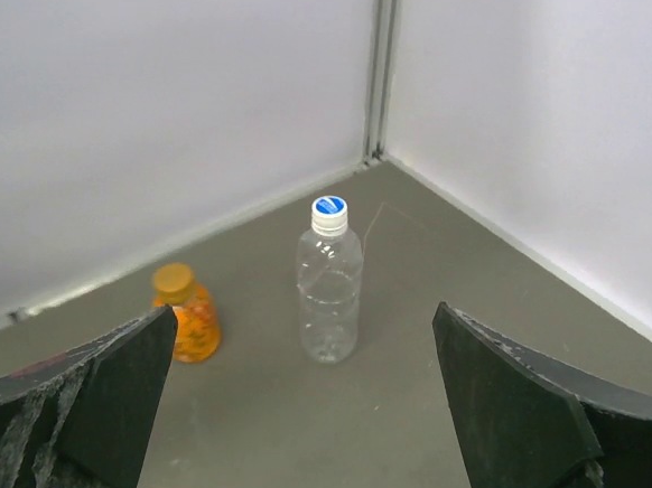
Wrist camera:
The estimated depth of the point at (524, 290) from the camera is 23.1 in.
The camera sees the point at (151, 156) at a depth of 23.9 in.
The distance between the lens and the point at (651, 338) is 21.3 in.
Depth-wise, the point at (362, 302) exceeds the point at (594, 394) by 19.2 in.
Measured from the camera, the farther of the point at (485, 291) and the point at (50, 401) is the point at (485, 291).
